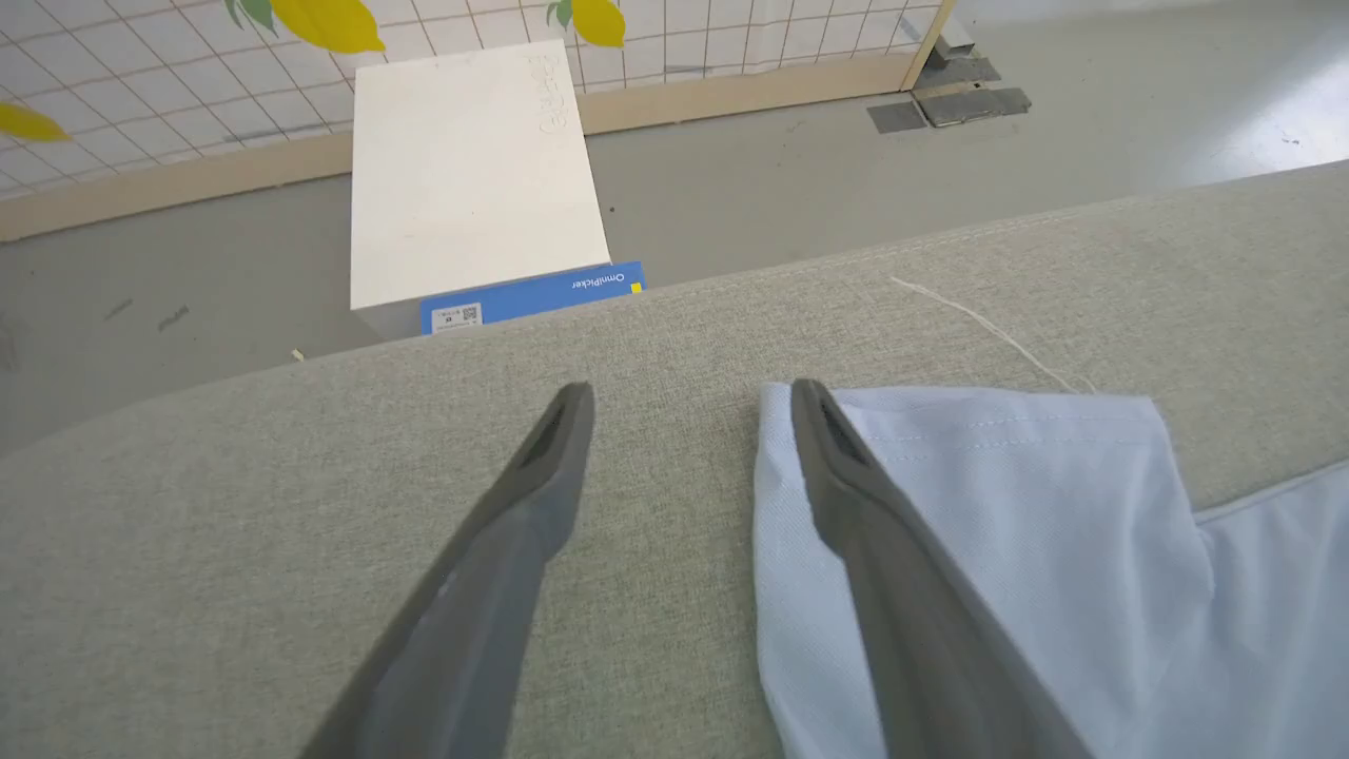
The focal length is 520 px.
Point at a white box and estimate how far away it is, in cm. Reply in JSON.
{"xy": [475, 207], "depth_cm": 47.2}
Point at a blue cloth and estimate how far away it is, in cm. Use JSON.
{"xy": [1173, 609], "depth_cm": 14.8}
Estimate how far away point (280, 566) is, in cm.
15.5
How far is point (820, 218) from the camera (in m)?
0.660
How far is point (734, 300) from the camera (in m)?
0.202
